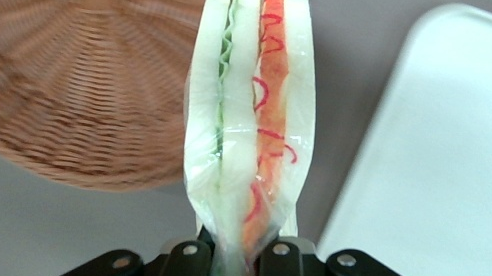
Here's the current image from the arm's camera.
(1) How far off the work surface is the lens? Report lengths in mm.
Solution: 303 mm
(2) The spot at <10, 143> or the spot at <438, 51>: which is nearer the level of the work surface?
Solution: the spot at <438, 51>
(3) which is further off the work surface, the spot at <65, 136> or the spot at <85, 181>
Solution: the spot at <85, 181>
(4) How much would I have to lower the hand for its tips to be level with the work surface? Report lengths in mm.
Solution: 163 mm
